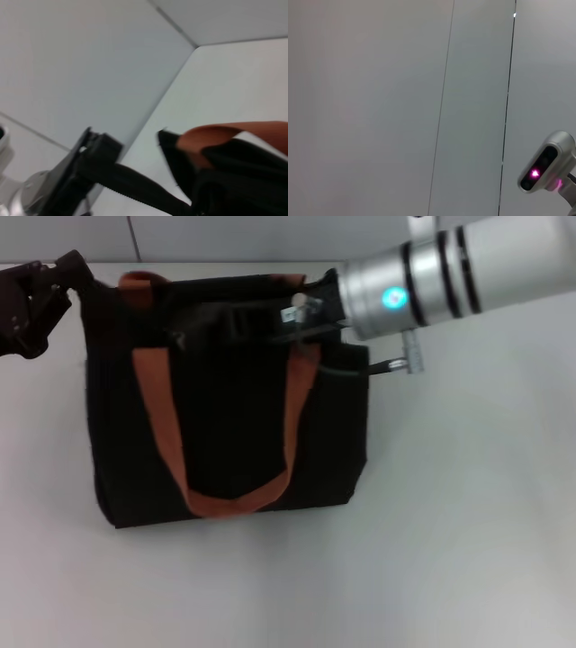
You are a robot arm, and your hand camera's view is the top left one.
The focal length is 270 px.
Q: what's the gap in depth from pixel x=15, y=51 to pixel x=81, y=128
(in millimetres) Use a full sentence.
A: The front-to-back separation from pixel x=15, y=51 back to pixel x=81, y=128 is 95mm.
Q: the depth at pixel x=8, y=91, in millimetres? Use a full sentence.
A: The distance between the lens and pixel x=8, y=91 is 643mm.
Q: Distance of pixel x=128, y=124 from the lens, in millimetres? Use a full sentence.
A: The camera depth at pixel x=128, y=124 is 777mm.
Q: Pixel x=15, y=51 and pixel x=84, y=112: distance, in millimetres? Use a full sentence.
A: A straight line from pixel x=15, y=51 to pixel x=84, y=112 would be 215mm long.
